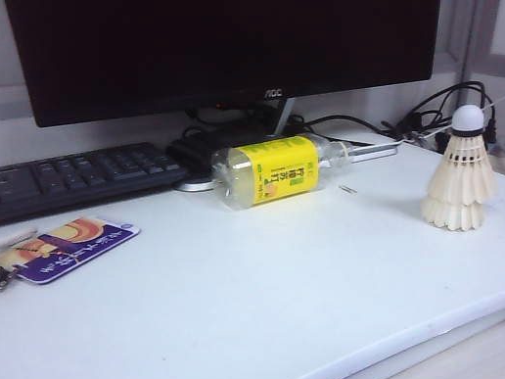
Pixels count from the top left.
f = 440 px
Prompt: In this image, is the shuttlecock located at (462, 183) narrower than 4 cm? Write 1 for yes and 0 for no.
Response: 0

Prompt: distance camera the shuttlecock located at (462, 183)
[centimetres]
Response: 41.9 cm, roughly.

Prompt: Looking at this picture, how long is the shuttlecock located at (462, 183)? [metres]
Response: About 0.097 m, I think.

